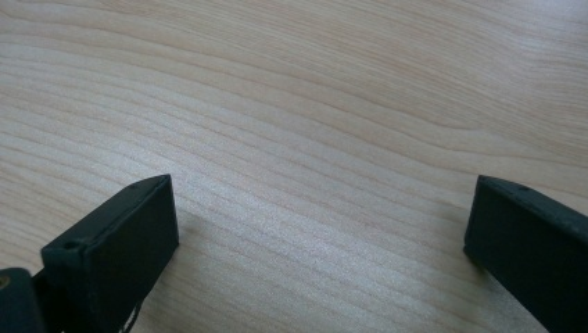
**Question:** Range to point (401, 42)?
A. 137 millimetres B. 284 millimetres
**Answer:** A

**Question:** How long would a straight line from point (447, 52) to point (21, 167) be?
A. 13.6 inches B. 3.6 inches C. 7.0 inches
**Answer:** C

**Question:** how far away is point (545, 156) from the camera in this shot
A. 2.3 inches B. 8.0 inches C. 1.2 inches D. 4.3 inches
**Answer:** D

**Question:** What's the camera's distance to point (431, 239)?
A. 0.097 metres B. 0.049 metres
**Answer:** A

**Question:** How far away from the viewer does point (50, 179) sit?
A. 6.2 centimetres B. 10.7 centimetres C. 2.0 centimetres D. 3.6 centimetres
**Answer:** B

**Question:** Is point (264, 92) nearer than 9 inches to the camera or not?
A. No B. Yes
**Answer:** B

